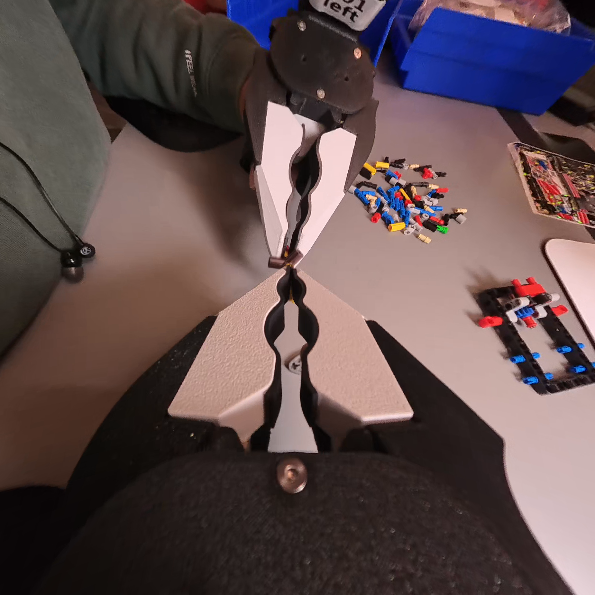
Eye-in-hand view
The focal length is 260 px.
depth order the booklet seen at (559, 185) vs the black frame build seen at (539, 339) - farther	the booklet
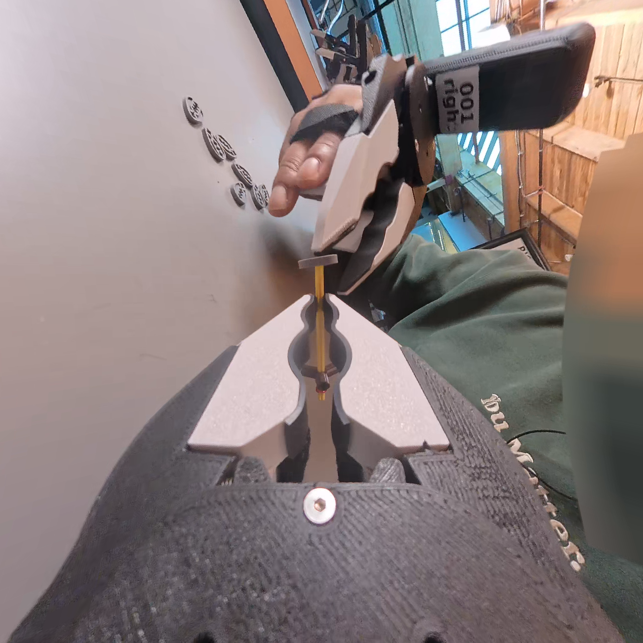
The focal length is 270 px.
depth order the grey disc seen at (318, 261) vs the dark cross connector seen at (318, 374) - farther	the dark cross connector
